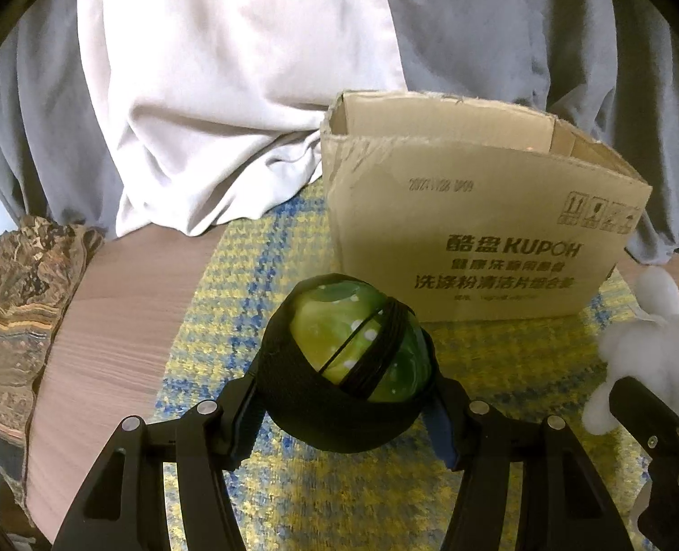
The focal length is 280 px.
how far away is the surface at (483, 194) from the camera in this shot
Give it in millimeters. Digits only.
127
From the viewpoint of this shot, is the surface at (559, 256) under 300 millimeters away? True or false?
True
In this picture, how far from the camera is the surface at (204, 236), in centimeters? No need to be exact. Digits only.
35
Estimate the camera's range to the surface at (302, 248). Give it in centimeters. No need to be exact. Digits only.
30
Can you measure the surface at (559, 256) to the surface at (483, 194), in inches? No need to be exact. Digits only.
3
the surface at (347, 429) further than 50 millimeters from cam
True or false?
True
